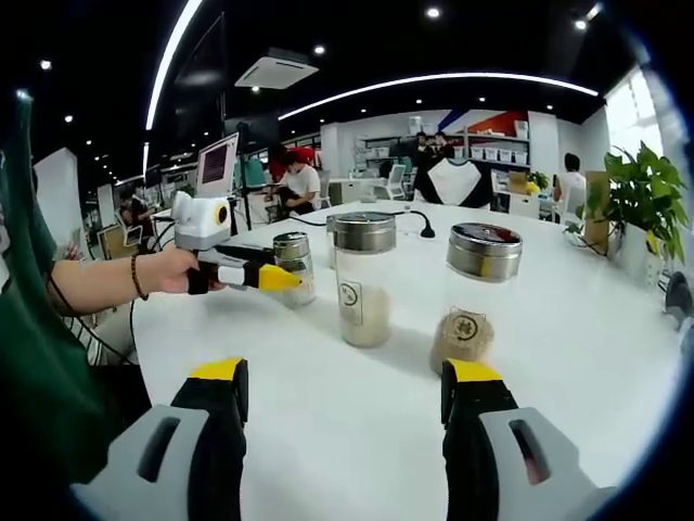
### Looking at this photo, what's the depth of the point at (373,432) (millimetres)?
126

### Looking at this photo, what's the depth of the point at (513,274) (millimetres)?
116

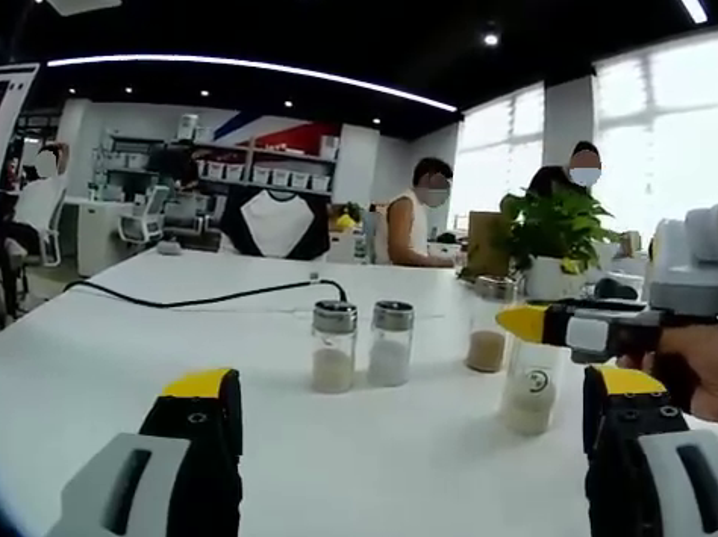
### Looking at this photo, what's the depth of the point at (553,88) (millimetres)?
2305

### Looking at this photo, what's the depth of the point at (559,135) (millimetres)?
2314

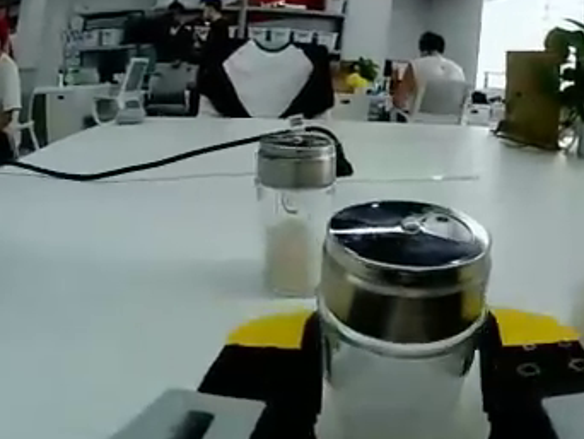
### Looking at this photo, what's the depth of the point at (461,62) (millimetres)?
3782

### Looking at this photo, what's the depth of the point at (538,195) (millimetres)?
377

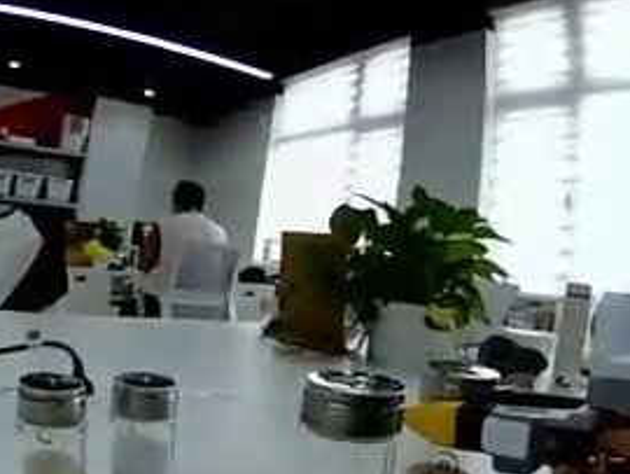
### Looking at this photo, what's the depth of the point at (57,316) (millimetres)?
981

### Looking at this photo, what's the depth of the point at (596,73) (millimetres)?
2180

